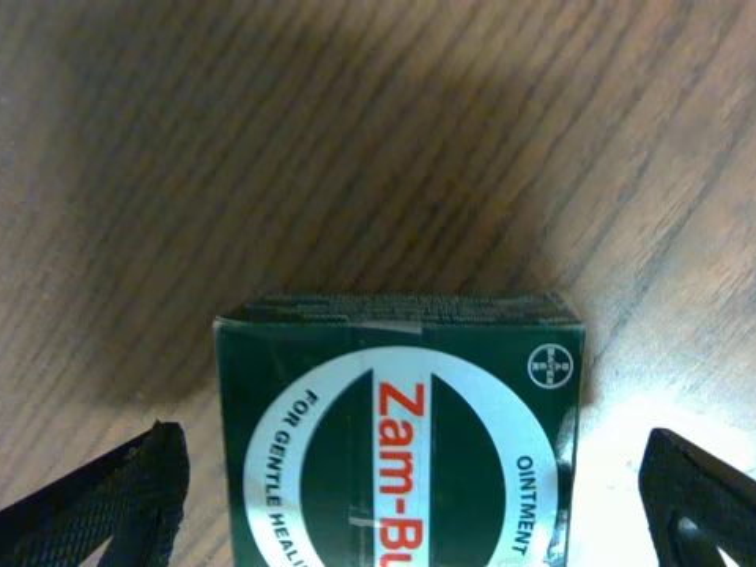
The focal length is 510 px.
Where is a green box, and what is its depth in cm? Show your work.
Position in the image: (402, 394)
Edge pixels: (224, 430), (575, 430)
Size in pixels = 575 − 224 = 351 px
Actual size ≈ 6.1 cm
Depth = focal length × actual size / size in pixels = 510 × 6.1 / 351 = 8.9 cm
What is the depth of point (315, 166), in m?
0.106
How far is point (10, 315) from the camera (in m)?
0.115
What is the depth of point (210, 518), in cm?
12.1
